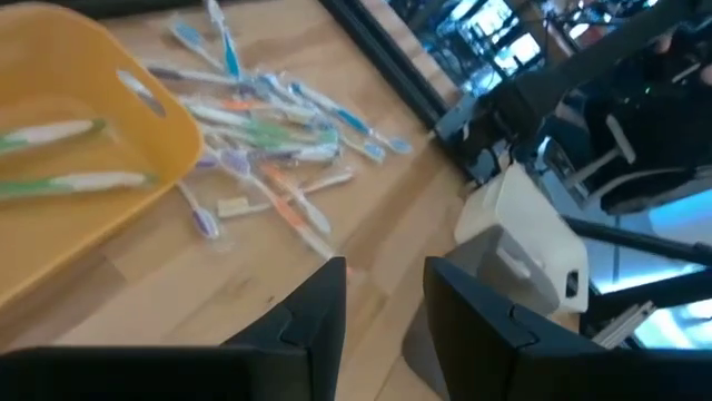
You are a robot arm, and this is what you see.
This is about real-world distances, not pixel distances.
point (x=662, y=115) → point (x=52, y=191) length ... 2227 mm
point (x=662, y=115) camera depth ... 1685 mm
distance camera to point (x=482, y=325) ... 68 mm
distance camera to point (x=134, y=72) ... 260 mm
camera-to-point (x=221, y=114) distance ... 358 mm
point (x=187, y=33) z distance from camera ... 385 mm
